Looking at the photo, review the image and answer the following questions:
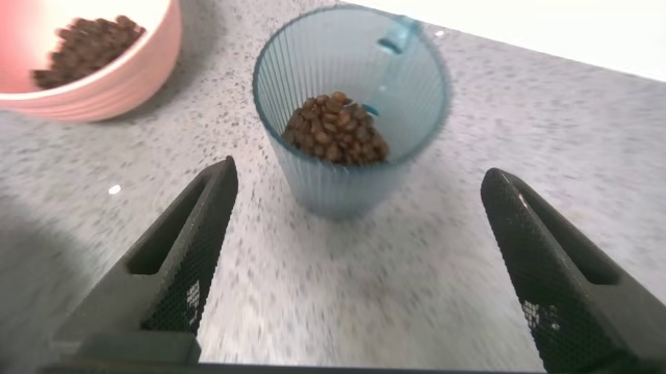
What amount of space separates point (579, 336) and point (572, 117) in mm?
261

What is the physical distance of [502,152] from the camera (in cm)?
25.8

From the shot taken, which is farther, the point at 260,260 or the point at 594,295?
the point at 260,260

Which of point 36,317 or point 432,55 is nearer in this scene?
point 432,55

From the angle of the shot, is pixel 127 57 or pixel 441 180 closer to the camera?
pixel 127 57

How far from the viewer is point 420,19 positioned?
0.30 meters

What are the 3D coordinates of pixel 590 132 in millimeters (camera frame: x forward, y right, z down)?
(268, 208, -47)

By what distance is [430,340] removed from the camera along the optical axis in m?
0.21

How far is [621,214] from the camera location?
0.804 ft

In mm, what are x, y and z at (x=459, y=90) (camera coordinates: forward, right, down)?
(276, 106, -82)

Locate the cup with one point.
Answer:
(349, 197)

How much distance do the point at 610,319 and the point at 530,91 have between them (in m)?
0.26

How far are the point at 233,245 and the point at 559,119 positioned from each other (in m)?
0.27

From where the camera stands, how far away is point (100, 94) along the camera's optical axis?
19.5 cm

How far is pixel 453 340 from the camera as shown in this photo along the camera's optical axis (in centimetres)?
21.0

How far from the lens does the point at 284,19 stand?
0.29 metres

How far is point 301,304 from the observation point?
0.21m

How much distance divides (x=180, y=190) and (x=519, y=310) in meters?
0.24
